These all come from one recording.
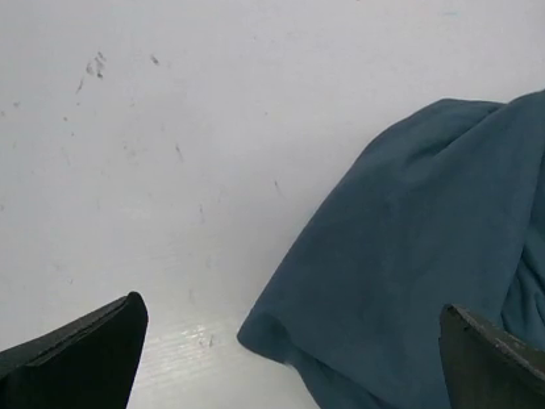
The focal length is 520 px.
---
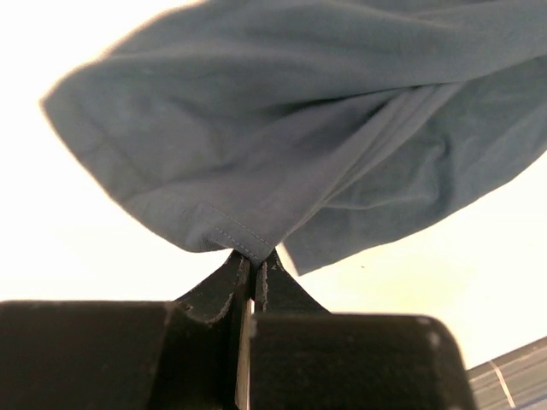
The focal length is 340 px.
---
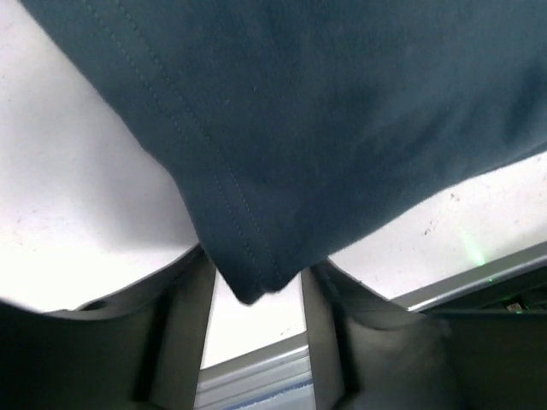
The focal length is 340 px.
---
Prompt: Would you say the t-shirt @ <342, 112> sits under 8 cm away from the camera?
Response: no

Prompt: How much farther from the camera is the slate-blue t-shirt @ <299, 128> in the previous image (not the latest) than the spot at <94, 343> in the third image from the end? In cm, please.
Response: 8.4

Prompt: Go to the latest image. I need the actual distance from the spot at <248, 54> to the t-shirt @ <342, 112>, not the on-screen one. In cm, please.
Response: 3.4

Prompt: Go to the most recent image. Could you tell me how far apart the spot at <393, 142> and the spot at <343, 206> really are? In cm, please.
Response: 2.7

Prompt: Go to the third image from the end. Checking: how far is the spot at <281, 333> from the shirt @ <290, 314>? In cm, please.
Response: 1.6

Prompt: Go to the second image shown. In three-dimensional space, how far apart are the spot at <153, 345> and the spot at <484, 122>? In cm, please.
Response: 25.9

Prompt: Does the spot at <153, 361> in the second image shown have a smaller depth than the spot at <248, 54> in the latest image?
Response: yes

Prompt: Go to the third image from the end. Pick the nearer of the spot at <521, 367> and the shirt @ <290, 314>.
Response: spot at <521, 367>

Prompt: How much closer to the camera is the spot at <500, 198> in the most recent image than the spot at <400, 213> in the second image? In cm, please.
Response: 9.0

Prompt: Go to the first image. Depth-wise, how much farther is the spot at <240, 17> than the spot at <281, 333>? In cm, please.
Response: 10.4

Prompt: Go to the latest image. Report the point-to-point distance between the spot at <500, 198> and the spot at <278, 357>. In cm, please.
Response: 17.7

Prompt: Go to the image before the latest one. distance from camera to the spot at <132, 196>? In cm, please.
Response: 22.0

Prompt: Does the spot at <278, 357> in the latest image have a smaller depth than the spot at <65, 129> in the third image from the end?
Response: yes

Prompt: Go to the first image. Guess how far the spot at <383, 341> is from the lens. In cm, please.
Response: 38.4

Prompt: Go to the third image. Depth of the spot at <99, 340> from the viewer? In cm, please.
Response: 5.1

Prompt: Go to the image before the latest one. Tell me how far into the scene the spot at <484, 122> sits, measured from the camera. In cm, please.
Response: 22.6

